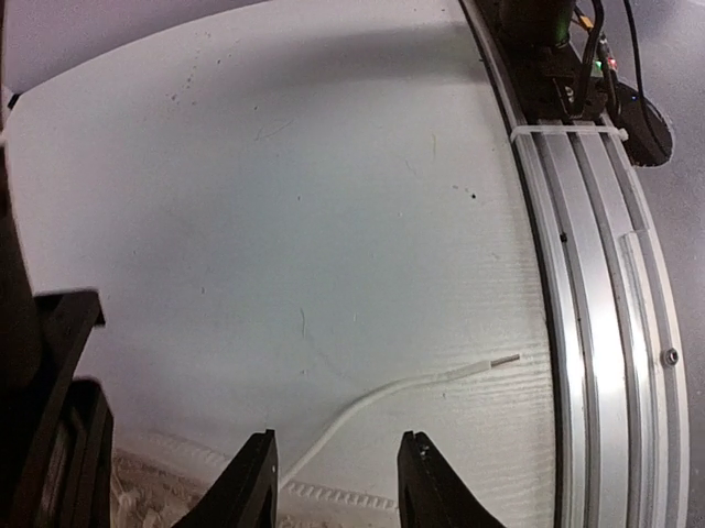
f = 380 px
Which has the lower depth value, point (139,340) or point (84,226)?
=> Point (139,340).
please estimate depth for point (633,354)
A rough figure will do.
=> About 17 cm.
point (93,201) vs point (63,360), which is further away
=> Point (93,201).
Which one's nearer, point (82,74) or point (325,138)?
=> Point (325,138).
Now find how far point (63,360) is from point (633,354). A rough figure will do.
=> About 26 cm.
